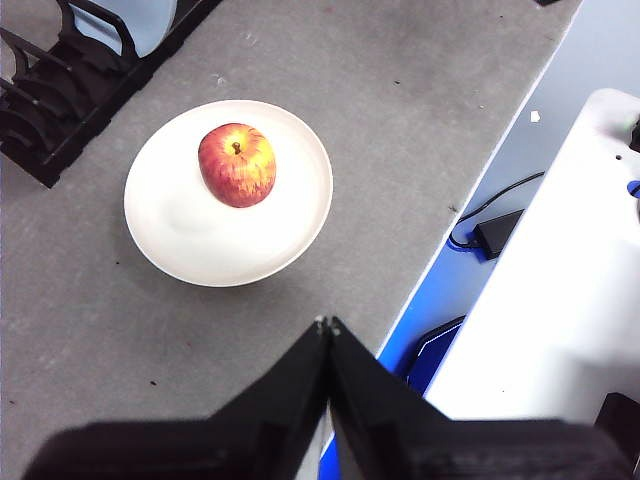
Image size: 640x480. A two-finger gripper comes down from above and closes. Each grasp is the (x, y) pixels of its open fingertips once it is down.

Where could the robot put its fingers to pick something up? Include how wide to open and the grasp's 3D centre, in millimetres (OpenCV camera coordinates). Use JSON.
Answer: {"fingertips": [[193, 180], [283, 153]], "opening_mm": 90, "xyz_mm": [-86, -72, 442]}

